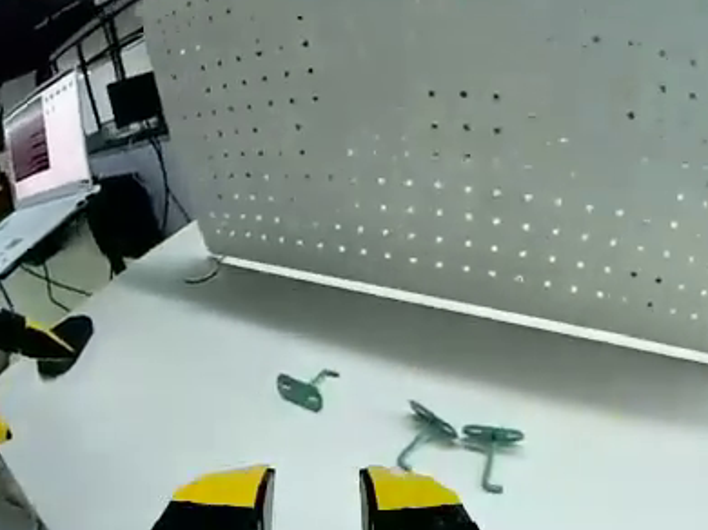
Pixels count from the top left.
Depth of the pegboard at column 580, row 78 from the viewer in mm?
213 millimetres
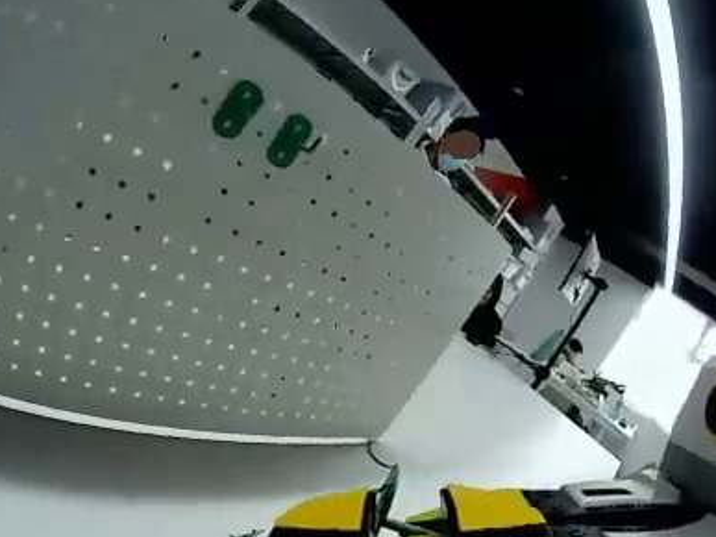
Depth of pixel column 654, row 450 from the viewer in mm?
3346 millimetres
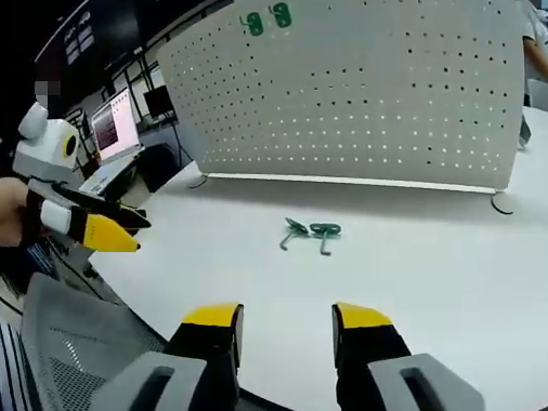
Depth of pixel column 106, row 211 from the viewer in mm?
217 millimetres
